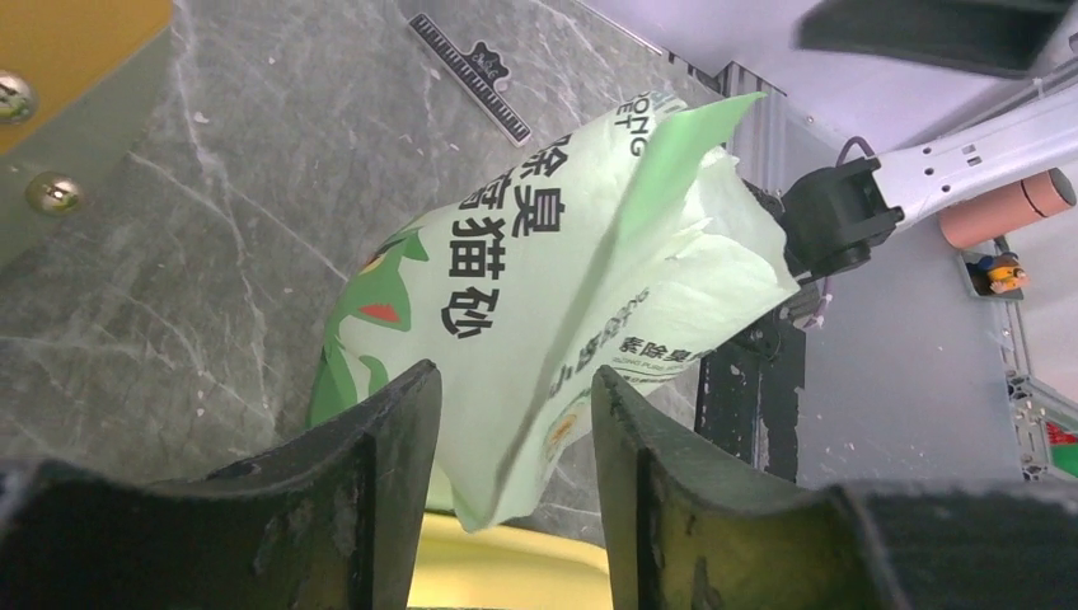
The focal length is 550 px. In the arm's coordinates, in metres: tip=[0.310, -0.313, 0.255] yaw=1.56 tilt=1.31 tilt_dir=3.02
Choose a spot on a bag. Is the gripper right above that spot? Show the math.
Bag: at (648, 206)
Where the gripper would land: (450, 416)
Offset right in the image ≈ 0.031 m
Offset up in the image ≈ 0.048 m
Image right, in the arm's axes = (cos(yaw), sin(yaw)) = (cos(1.56), sin(1.56)) = (0.011, 1.000)
Image up, in the arm's axes = (-sin(yaw), cos(yaw)) = (-1.000, 0.011)
Move = offset right × image right + offset up × image up = 0.031 × (0.011, 1.000) + 0.048 × (-1.000, 0.011) = (-0.048, 0.032) m
Goal = tip + move = (0.310, -0.313) + (-0.048, 0.032) = (0.262, -0.281) m
Distance to move = √((-0.048)² + 0.032²) = 0.058 m
Lined up (within 0.02 m)? 0.058 ≥ 0.02, so no
